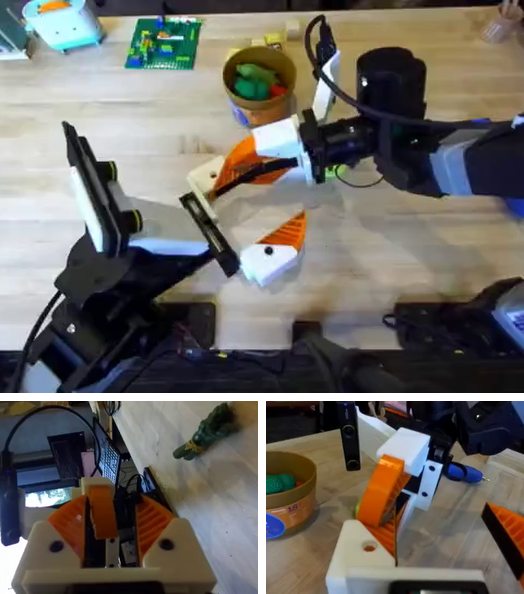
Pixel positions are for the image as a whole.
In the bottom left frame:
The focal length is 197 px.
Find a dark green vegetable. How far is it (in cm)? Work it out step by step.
Position in the image: (205, 430)
Endpoints: (172, 453), (233, 414)
Apparent size = sqrt((233 - 172)^2 + (453 - 414)^2) = 72 px
Real size: about 9.4 cm
Distance = focal length * real size / apparent size = 197 * 9.4 / 72 = 25.7 cm
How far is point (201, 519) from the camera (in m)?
0.311
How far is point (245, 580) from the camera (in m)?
0.237
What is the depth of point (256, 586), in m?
0.223
